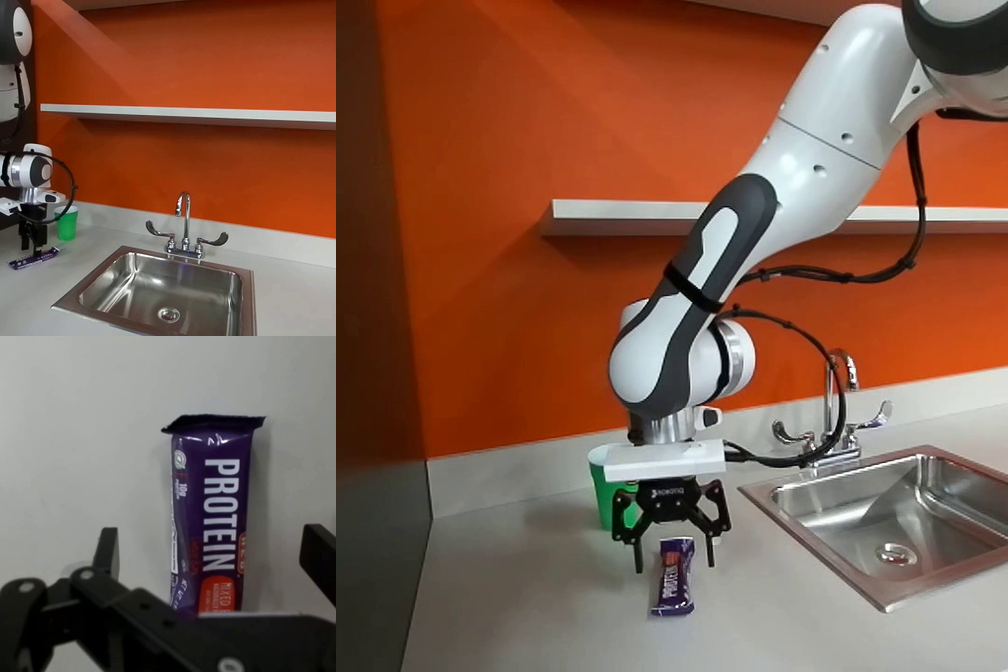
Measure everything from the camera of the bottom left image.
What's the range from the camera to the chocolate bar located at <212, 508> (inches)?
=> That's 6.5 inches.
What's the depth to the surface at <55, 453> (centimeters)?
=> Close to 17.7 centimeters.
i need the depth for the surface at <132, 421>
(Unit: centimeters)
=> 17.4 centimeters or so.
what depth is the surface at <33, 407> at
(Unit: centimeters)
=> Roughly 17.1 centimeters from the viewpoint.
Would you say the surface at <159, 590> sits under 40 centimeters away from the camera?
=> yes
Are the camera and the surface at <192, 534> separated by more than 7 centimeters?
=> yes
